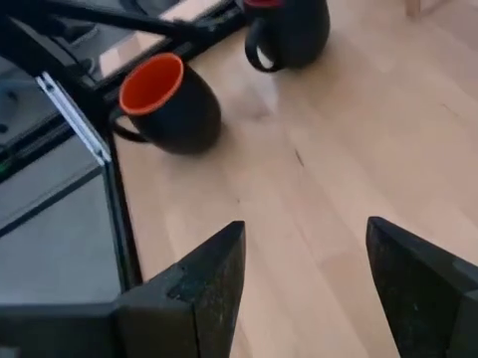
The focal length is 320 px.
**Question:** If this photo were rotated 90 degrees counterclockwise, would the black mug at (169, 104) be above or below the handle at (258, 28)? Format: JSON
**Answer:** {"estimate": "below"}

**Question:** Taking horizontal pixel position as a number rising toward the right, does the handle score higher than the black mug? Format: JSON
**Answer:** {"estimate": "yes"}

